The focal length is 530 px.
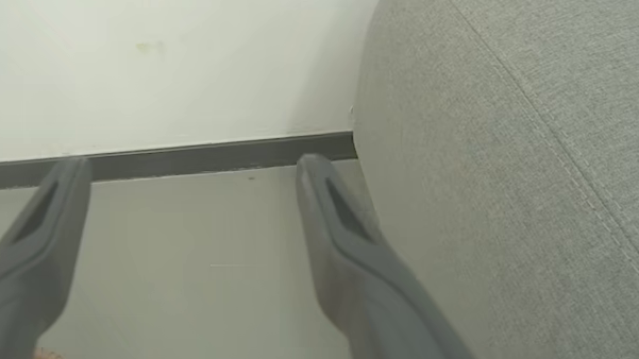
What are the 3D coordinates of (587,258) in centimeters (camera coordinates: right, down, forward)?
(11.4, 3.4, 24.8)

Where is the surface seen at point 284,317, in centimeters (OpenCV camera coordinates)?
(-3.8, 14.8, 56.5)

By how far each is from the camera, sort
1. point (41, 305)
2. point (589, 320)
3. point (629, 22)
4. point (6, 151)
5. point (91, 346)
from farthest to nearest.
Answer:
1. point (6, 151)
2. point (91, 346)
3. point (629, 22)
4. point (589, 320)
5. point (41, 305)

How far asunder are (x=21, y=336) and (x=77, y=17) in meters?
0.558

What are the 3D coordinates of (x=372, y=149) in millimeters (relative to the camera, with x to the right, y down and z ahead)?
(51, -31, 529)

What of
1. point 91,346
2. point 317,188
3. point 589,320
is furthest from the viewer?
point 91,346

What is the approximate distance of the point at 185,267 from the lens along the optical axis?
1.982ft

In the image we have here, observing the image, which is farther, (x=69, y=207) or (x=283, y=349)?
(x=283, y=349)

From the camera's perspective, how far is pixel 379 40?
500 millimetres

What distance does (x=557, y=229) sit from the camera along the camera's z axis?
0.263 m

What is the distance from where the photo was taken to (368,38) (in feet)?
1.814

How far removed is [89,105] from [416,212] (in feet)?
1.426

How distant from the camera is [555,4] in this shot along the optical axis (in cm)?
34.3

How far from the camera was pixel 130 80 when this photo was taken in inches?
23.67

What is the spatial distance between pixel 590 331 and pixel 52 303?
0.225 m

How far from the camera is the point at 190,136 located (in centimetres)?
67.3

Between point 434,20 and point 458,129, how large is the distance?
4.12 inches

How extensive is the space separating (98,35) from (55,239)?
0.548 meters

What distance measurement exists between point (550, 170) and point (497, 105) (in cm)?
5.8

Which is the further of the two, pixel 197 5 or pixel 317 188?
pixel 197 5

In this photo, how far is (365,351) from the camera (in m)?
0.078

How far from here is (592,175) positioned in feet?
0.858

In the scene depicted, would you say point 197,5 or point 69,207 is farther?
point 197,5
